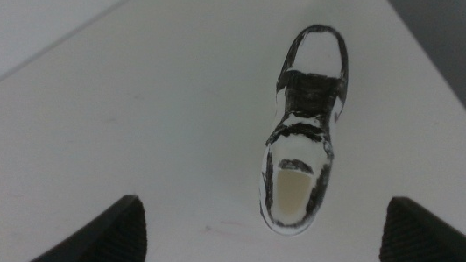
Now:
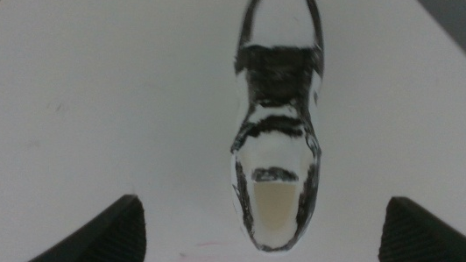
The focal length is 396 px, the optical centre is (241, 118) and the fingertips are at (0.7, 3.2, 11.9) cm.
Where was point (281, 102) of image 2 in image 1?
[309, 115]
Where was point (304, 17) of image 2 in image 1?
[335, 56]
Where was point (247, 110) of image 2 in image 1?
[282, 116]
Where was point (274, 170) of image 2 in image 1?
[296, 162]
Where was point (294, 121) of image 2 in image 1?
[317, 129]
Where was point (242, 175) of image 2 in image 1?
[270, 165]
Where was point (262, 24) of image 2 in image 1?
[302, 56]
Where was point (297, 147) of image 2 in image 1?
[316, 149]
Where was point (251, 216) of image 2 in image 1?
[272, 199]
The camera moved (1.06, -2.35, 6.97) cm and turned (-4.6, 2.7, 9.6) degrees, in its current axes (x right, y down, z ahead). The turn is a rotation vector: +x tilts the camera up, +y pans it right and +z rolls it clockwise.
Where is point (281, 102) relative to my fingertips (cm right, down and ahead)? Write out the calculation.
Same point in image 1: (309, 115)
Lens distortion: small
With the camera's turn undone = (309, 115) rotated by (4.6, -2.7, -9.6) degrees = (286, 74)
Disparity in y = 74 - 102 = -28 px
Pixels from centre = 74 - 118 = -44 px
Depth = (focal length × move down - pixels from centre × move ahead) / disparity = (396 × (-2.35) - (-44) × 6.97) / (-28) = (-930.6 - (-306.68)) / (-28) = -623.92 / (-28) = 22.3 cm
Right of the camera = (x - centre x) × depth / focal length = (281 - 241) × 22.3 / 396 = 2.3 cm
Down from the camera = (y - centre y) × depth / focal length = (102 - 118) × 22.3 / 396 = -0.9 cm
Offset = (right, down, depth) - fingertips = (2.3, -0.9, 22.3) - (0.7, 3.2, 11.9) = (1.6, -4.1, 10.4) cm
Between the fingers? no
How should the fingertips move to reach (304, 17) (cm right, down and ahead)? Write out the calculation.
Same point in image 1: (335, 56)
Lens distortion: small
With the camera's turn undone = (335, 56) rotated by (4.6, -2.7, -9.6) degrees = (303, 10)
Disparity in y = 10 - 17 = -7 px, too small to triangulate
Depth by eye ≈ 24.8 cm
Right of the camera = (x - centre x) × depth / focal length = (304 - 241) × 24.8 / 396 = 3.9 cm
Down from the camera = (y - centre y) × depth / focal length = (17 - 118) × 24.8 / 396 = -6.3 cm
Offset = (right, down, depth) - fingertips = (3.9, -6.3, 24.8) - (0.7, 3.2, 11.9) = (3.2, -9.5, 12.9) cm
Between the fingers? no
